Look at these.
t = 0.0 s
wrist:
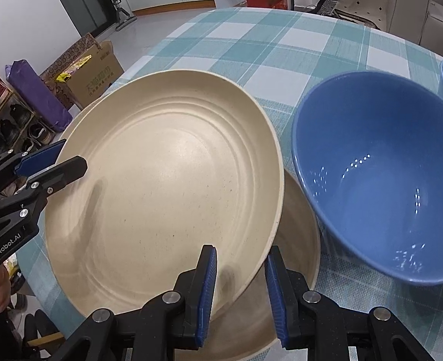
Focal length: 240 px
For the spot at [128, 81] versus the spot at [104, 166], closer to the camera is the spot at [104, 166].
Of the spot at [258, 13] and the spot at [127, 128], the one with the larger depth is the spot at [258, 13].
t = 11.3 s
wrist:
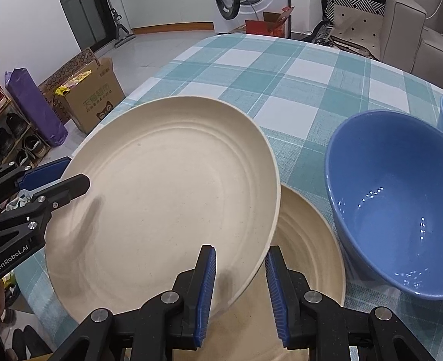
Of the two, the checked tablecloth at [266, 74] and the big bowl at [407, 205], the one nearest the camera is the big bowl.
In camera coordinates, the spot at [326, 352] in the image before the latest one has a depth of 4.6 centimetres.
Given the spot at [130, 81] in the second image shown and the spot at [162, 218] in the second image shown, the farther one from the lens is the spot at [130, 81] in the second image shown.
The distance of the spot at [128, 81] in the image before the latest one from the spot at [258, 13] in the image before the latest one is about 31.5 centimetres.
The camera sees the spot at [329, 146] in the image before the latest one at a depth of 16.8 centimetres.
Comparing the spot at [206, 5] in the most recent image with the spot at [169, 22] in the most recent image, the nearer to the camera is the spot at [206, 5] in the most recent image.
